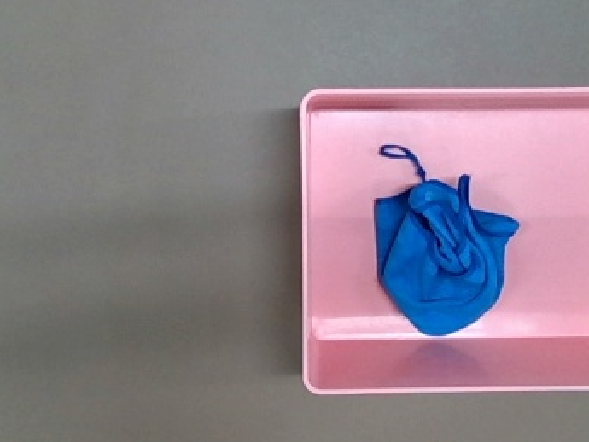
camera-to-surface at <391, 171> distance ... 60 cm
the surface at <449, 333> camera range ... 61 cm
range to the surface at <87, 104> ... 58 cm
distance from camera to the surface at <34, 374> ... 63 cm
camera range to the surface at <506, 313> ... 62 cm
